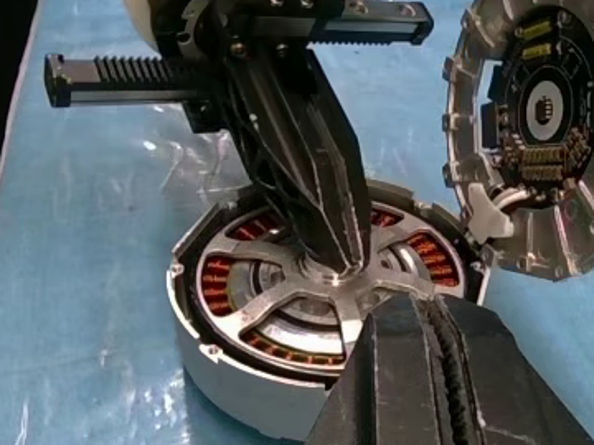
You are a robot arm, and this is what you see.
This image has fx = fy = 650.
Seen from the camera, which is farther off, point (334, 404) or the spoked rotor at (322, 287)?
The more distant is the spoked rotor at (322, 287).
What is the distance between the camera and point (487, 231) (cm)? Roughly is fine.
Depth: 18 cm.
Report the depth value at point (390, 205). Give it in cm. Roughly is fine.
Point (390, 205) sits about 21 cm away.
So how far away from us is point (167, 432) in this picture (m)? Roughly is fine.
Around 0.19 m.
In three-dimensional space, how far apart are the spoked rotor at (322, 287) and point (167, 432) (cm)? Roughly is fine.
Best guess: 6 cm.
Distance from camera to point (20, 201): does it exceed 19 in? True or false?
false
